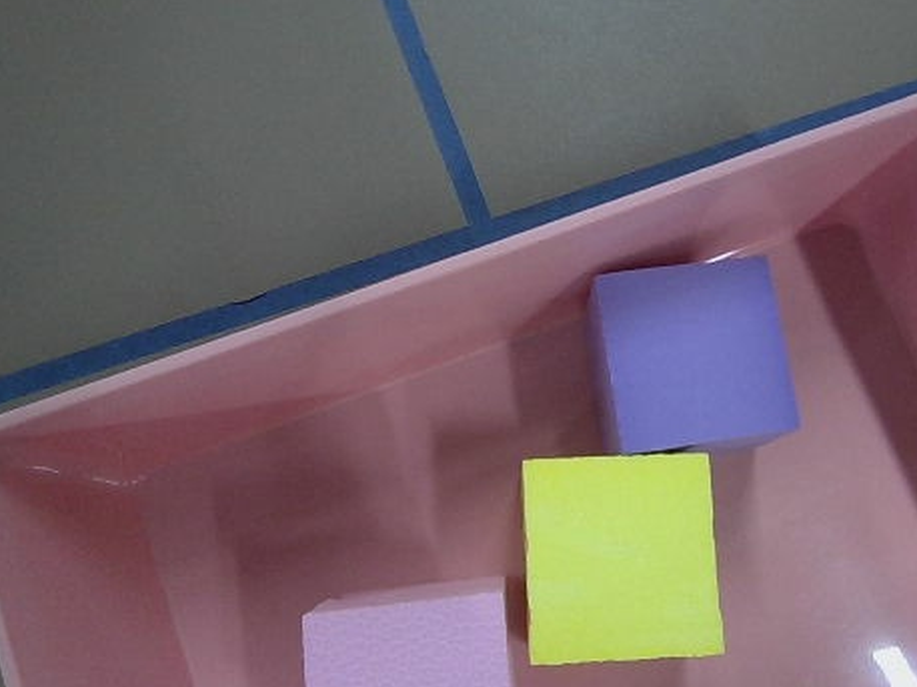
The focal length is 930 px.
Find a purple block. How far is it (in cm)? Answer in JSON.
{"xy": [693, 355], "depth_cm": 30.7}
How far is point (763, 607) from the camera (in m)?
0.355
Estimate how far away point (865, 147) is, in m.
0.306
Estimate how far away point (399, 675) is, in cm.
28.0
